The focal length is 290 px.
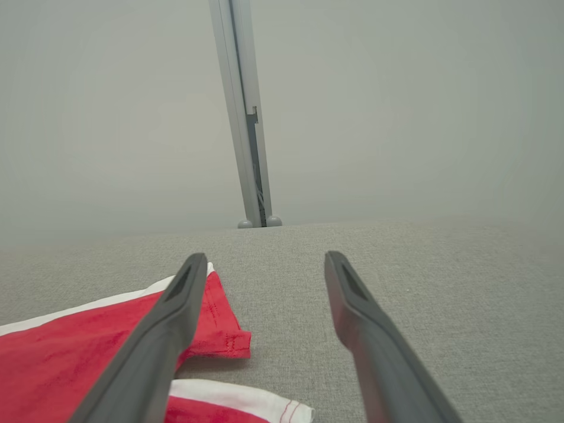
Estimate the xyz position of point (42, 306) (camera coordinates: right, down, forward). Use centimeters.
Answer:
(-26.2, 10.3, 29.0)

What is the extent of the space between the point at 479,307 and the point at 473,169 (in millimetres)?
530

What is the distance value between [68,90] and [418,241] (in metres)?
0.738

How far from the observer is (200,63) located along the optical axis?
59.8 cm

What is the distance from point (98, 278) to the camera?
0.332m

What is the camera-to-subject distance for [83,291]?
1.020 ft

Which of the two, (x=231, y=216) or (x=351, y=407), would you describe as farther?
(x=231, y=216)

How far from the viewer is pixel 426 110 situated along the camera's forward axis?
63.6cm

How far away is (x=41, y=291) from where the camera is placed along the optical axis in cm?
31.6

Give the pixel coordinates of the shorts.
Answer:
(31, 360)

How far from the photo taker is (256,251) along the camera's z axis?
1.213 feet

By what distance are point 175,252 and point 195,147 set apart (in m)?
0.354

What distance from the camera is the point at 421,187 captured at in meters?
0.710

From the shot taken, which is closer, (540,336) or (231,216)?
(540,336)

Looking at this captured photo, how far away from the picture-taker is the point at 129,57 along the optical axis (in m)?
0.589

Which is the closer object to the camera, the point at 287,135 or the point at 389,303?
the point at 389,303

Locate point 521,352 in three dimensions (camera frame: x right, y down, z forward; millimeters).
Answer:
(177, 104, 213)

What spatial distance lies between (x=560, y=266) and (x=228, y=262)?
358mm
